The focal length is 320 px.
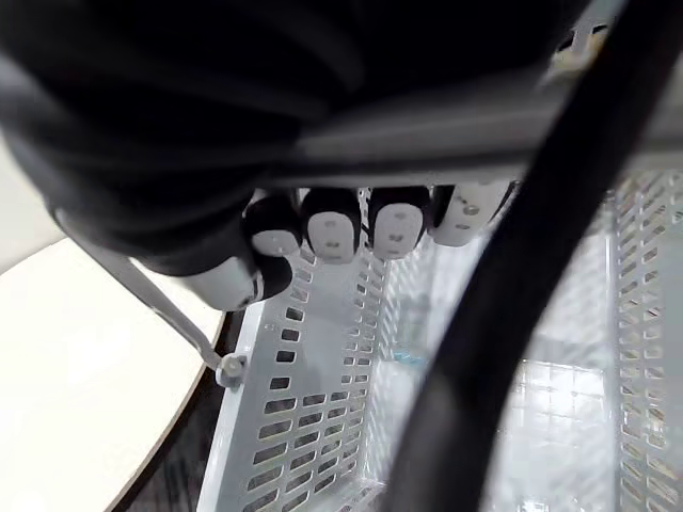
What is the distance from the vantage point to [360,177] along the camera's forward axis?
6.9 centimetres

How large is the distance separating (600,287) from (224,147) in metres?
0.37

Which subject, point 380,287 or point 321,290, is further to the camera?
point 380,287

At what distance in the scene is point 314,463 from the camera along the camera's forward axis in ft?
0.85

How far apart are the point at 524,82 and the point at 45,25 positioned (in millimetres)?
65

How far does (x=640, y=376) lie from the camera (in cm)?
23.9

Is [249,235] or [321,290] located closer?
[249,235]

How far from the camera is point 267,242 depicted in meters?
0.09

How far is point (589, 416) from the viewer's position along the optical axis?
273 mm

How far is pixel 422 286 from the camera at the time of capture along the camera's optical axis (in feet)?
1.18

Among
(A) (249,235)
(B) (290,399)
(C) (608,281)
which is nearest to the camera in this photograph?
(A) (249,235)

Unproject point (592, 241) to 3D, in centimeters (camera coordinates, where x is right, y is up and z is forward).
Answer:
(25.7, 2.7, 31.9)

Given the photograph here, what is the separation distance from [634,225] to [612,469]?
202 millimetres

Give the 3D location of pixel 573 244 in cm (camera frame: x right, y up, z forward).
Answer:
(3.4, 0.3, 4.6)

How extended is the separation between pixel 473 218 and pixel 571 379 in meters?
0.30

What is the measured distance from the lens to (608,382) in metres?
0.27

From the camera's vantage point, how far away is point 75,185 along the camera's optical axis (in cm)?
5.3

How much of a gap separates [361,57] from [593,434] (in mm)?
351

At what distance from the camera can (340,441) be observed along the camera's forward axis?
0.30 m

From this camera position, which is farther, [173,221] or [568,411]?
[568,411]

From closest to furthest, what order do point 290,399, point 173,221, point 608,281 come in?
point 173,221
point 290,399
point 608,281

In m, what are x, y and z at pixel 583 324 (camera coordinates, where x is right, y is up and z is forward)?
(0.232, -0.053, 0.300)

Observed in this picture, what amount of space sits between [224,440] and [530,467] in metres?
0.27
